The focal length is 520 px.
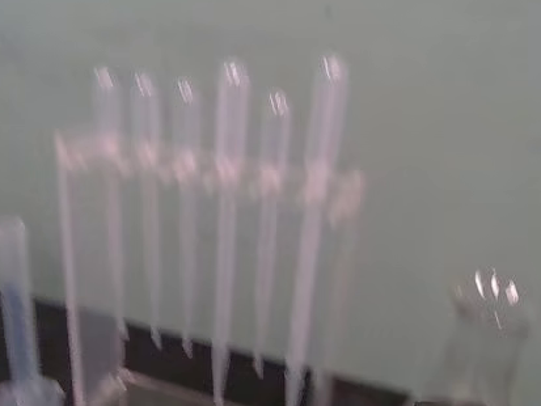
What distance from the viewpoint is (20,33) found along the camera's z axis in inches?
27.44

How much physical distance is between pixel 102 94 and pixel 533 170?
0.460m

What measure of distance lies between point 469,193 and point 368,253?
14.0cm

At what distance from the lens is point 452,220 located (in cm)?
58.9

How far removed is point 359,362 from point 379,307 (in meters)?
0.092

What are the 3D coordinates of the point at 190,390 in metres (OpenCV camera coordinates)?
(-0.057, 0.135, 0.361)

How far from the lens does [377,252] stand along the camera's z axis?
0.631 metres

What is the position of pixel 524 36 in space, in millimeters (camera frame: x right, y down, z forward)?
(251, -164, 513)

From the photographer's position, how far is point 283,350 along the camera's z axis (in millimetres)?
691

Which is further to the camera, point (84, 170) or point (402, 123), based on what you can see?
point (402, 123)

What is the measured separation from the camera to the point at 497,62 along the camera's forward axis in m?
0.528

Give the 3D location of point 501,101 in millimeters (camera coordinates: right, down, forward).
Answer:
(239, -105, 537)

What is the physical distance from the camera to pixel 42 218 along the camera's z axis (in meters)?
0.790

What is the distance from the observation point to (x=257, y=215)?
64.1 cm

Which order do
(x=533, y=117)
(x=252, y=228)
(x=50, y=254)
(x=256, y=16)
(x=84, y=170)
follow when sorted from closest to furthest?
(x=84, y=170) < (x=533, y=117) < (x=256, y=16) < (x=252, y=228) < (x=50, y=254)

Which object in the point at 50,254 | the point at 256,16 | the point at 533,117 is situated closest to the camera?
the point at 533,117

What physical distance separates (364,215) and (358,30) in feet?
0.685

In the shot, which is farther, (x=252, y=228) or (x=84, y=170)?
(x=252, y=228)

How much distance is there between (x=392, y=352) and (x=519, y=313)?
0.476m

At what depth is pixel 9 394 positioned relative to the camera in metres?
0.342

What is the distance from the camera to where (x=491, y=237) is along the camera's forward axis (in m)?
0.580

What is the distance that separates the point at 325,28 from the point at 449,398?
0.439 metres

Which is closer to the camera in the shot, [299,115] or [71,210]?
[71,210]
